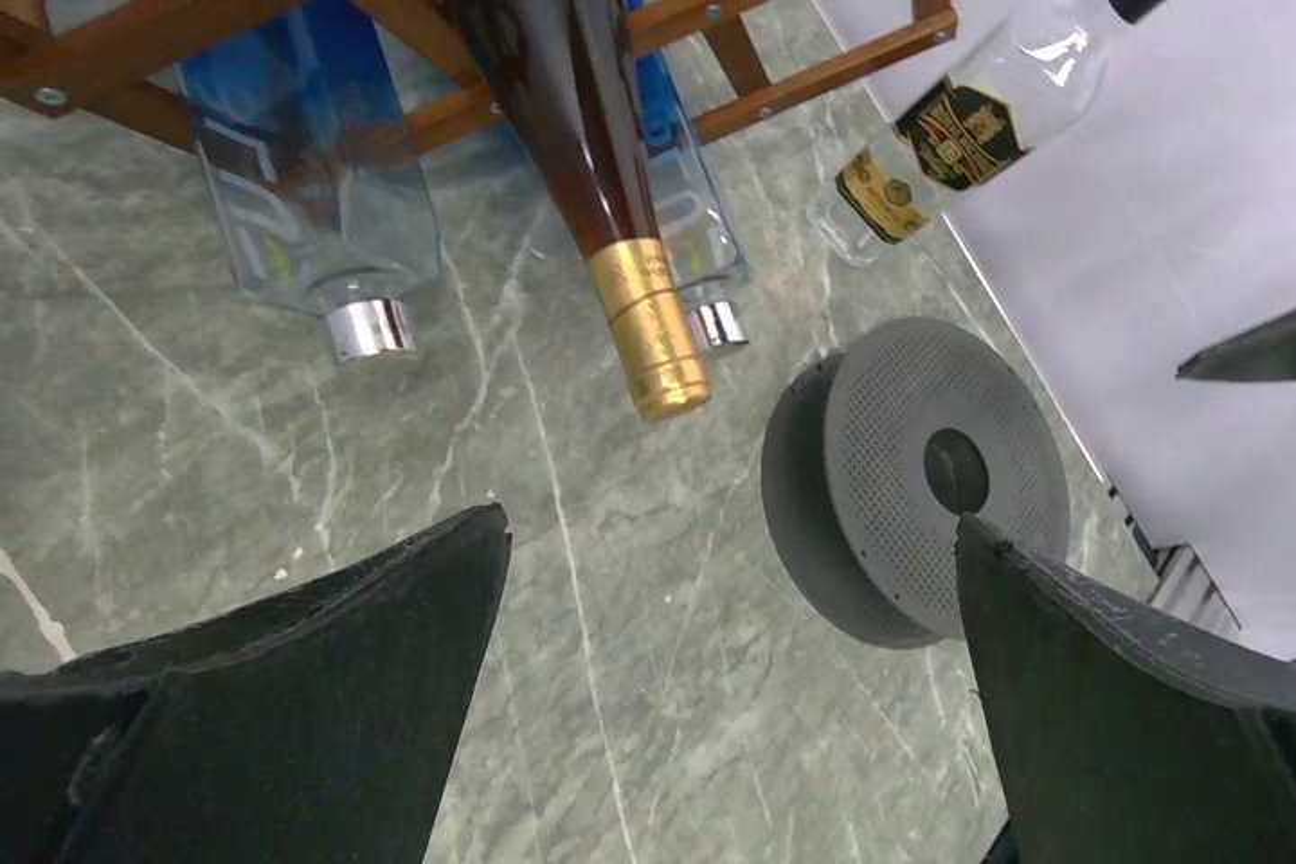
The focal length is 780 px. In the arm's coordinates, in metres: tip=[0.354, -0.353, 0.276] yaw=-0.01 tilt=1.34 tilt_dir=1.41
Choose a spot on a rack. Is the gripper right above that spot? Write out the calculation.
Rack: at (76, 71)
Where the gripper would land: (445, 665)
Offset right in the picture ~ -0.166 m
Offset up in the picture ~ 0.165 m
Picture right, in the arm's axes = (cos(yaw), sin(yaw)) = (cos(-0.01), sin(-0.01)) = (1.000, -0.010)
Picture up, in the arm's axes = (-sin(yaw), cos(yaw)) = (0.010, 1.000)
Move = offset right * picture right + offset up * picture up = -0.166 * (1.000, -0.010) + 0.165 * (0.010, 1.000) = (-0.164, 0.167) m
New position = tip + move = (0.354, -0.353) + (-0.164, 0.167) = (0.190, -0.186) m
Distance to move = sqrt((-0.164)**2 + 0.167**2) = 0.234 m
Lined up (within 0.02 m)? 0.234 >= 0.02, so no
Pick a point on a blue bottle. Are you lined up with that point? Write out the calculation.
Blue bottle: at (305, 148)
Where the gripper would land: (445, 665)
Offset right in the picture ~ -0.102 m
Offset up in the picture ~ 0.185 m
Picture right, in the arm's axes = (cos(yaw), sin(yaw)) = (cos(-0.01), sin(-0.01)) = (1.000, -0.010)
Picture up, in the arm's axes = (-sin(yaw), cos(yaw)) = (0.010, 1.000)
Move = offset right * picture right + offset up * picture up = -0.102 * (1.000, -0.010) + 0.185 * (0.010, 1.000) = (-0.100, 0.186) m
New position = tip + move = (0.354, -0.353) + (-0.100, 0.186) = (0.254, -0.167) m
Distance to move = sqrt((-0.100)**2 + 0.186**2) = 0.211 m
Lined up (within 0.02 m)? 0.211 >= 0.02, so no
